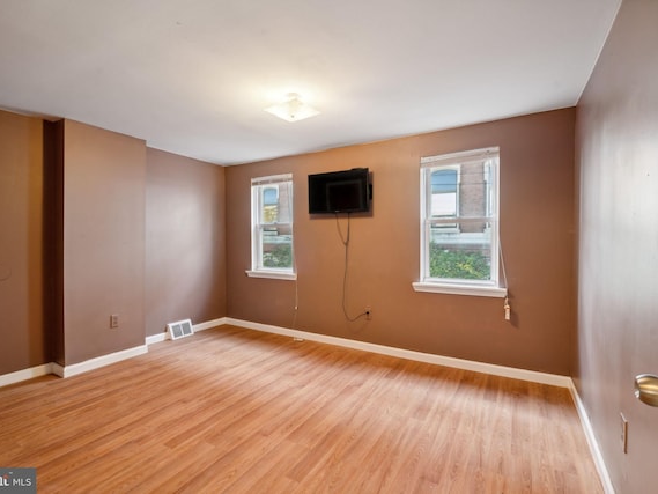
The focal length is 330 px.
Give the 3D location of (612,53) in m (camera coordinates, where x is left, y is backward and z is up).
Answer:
(-1.46, -1.72, 0.99)

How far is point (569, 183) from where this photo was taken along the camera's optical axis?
9.00ft

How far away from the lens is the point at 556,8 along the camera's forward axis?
162 centimetres

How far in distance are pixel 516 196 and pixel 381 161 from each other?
54.2 inches

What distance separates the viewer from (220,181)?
15.8 feet

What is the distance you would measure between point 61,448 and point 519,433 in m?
2.88

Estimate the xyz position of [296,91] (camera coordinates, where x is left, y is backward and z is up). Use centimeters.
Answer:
(24, -248, 116)

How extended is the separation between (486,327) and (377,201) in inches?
65.2

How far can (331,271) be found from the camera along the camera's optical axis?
13.1ft

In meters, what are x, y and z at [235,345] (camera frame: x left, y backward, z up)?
(1.11, -3.93, -1.17)

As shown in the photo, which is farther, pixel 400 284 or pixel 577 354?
pixel 400 284

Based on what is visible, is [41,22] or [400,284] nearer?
[41,22]

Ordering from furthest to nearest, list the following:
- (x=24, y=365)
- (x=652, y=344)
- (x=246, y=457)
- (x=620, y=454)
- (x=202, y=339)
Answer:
(x=202, y=339), (x=24, y=365), (x=246, y=457), (x=620, y=454), (x=652, y=344)

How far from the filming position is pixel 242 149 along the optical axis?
401cm

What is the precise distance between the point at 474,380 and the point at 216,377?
2.32 metres

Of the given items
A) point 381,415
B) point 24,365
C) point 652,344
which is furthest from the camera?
point 24,365

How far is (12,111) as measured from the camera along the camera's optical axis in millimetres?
2842

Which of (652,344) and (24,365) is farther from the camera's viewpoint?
(24,365)

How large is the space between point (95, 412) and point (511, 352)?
342 centimetres

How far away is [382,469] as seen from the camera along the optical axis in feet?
6.11

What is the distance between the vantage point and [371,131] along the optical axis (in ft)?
11.0

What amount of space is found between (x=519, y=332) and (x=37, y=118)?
15.6ft

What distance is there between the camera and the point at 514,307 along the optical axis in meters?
2.99
